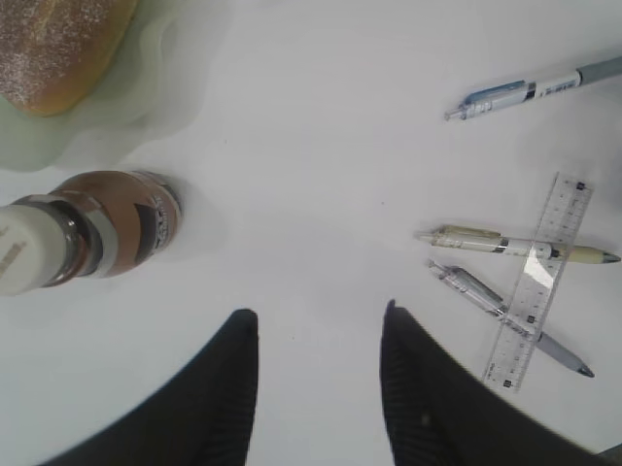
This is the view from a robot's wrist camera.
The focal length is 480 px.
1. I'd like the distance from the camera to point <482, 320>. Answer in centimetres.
Around 34.9 centimetres.
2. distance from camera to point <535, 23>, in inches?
Around 13.0 inches.
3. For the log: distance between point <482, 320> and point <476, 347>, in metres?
Around 0.020 metres.
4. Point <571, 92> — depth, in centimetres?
Around 33.6 centimetres.
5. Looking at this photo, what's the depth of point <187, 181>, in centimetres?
Around 32.9 centimetres.
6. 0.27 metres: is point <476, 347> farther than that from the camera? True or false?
True.
